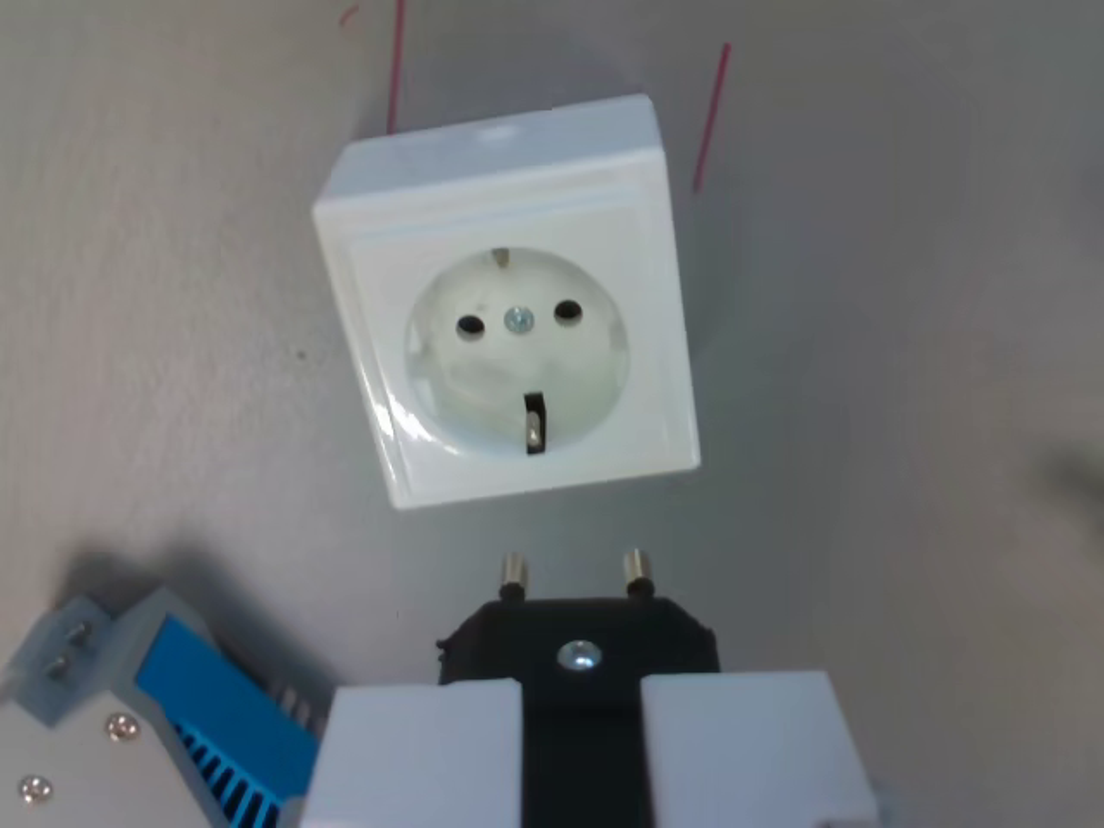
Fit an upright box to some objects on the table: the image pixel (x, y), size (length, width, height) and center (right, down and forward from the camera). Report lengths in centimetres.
1. white power socket: [508, 292]; [6.2, 5.9, 5.2]; [-0.6, -2.4, 20.7] cm

